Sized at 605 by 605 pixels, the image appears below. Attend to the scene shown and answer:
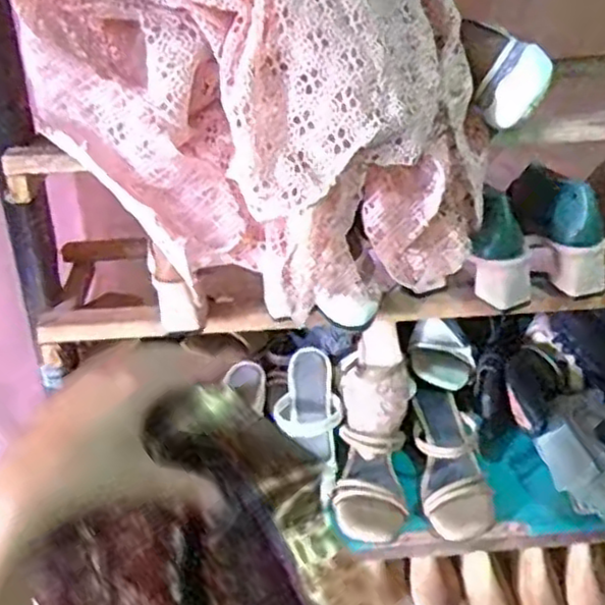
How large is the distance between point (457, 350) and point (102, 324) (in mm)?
459

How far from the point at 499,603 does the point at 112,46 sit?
1001mm

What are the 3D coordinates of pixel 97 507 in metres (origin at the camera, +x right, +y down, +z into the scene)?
(-0.108, 0.107, 0.385)

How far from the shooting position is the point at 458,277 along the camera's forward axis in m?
0.827

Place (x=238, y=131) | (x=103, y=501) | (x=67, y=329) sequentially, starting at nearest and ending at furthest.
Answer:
(x=103, y=501), (x=238, y=131), (x=67, y=329)

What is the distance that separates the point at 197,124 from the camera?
25.53 inches

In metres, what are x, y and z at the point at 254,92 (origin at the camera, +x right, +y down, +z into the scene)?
(-0.039, -0.170, 0.575)

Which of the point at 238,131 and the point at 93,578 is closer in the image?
the point at 93,578

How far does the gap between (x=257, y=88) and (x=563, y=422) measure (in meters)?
0.575

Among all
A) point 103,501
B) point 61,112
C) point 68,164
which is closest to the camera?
point 103,501

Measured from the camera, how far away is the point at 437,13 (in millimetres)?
666

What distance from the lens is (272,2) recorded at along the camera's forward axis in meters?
0.561

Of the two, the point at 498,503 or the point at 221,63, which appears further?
the point at 498,503

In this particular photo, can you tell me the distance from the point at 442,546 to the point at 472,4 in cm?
76.5

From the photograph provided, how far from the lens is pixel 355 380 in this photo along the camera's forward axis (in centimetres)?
91.2

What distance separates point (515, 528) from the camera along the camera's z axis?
867 millimetres

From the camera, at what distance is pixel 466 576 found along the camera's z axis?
3.937 ft

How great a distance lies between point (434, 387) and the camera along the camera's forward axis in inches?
37.20

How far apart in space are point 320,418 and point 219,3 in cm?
52.3

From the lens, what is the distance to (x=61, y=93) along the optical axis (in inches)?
23.93

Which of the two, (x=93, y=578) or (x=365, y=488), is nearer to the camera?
(x=93, y=578)

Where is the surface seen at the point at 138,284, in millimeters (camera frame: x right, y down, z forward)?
(-231, -26, 1015)

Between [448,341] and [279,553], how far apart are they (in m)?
0.557
